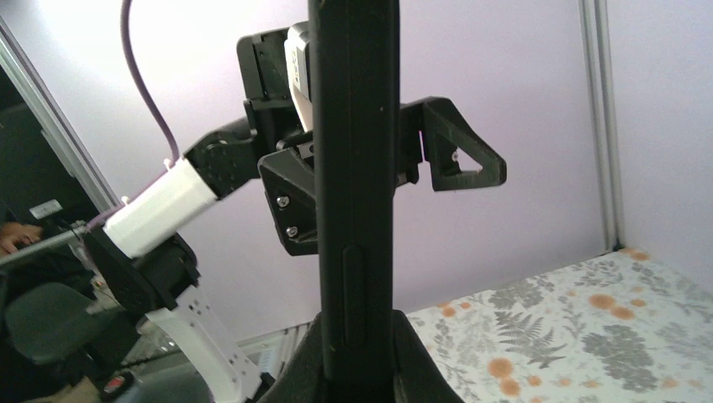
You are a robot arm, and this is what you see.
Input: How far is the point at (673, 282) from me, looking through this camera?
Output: It's about 65 cm away.
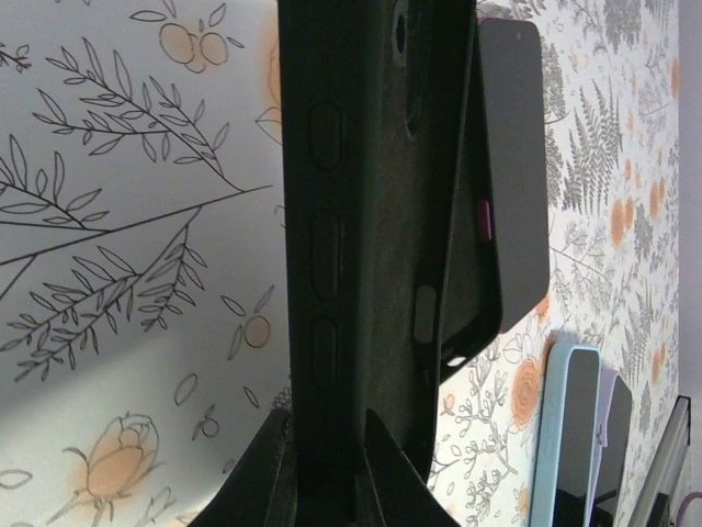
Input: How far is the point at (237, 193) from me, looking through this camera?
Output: It's about 13 cm away.
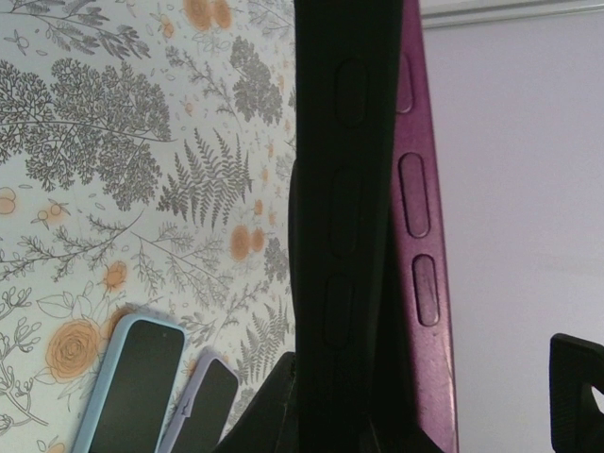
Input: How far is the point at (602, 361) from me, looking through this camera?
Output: It's about 11 cm away.
